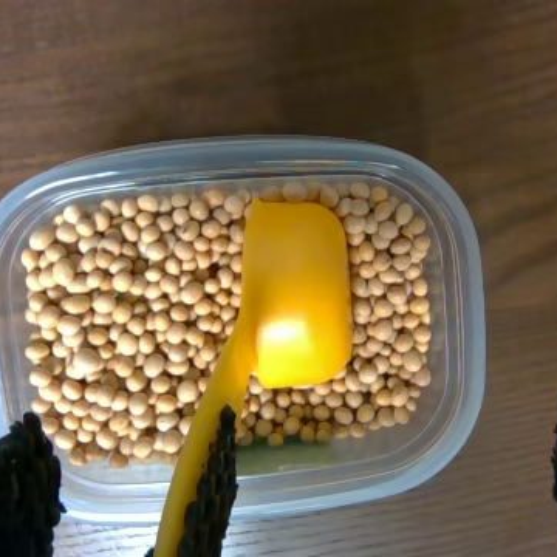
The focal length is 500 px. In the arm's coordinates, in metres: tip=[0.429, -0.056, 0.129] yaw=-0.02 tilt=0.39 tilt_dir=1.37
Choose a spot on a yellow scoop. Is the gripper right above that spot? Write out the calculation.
Yellow scoop: pixel (290, 338)
Where the gripper would land: (276, 377)
Gap right in the image: about 0.004 m
Gap up in the image: about 0.013 m
Image right, in the arm's axes = (cos(yaw), sin(yaw)) = (cos(-0.02), sin(-0.02)) = (1.000, -0.020)
Image up, in the arm's axes = (-sin(yaw), cos(yaw)) = (0.020, 1.000)
Move = gap right * image right + gap up * image up = 0.004 * (1.000, -0.020) + 0.013 * (0.020, 1.000) = (0.004, 0.013) m
Target = tip + move = (0.429, -0.056) + (0.004, 0.013) = (0.433, -0.043) m
Length of the move = sqrt(0.004^2 + 0.013^2) = 0.014 m
Lined up (within 0.02 m)? 0.014 < 0.02, so yes
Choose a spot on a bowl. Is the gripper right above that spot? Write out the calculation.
Bowl: pixel (300, 478)
Where the gripper would land: (276, 377)
Gap right in the image: about 0.009 m
Gap up in the image: about -0.037 m
Image right, in the arm's axes = (cos(yaw), sin(yaw)) = (cos(-0.02), sin(-0.02)) = (1.000, -0.020)
Image up, in the arm's axes = (-sin(yaw), cos(yaw)) = (0.020, 1.000)
Move = gap right * image right + gap up * image up = 0.009 * (1.000, -0.020) + (-0.037) * (0.020, 1.000) = (0.008, -0.037) m
Target = tip + move = (0.429, -0.056) + (0.008, -0.037) = (0.437, -0.093) m
Length of the move = sqrt(0.008^2 + (-0.037)^2) = 0.038 m
Lined up (within 0.02 m)? 0.038 >= 0.02, so no
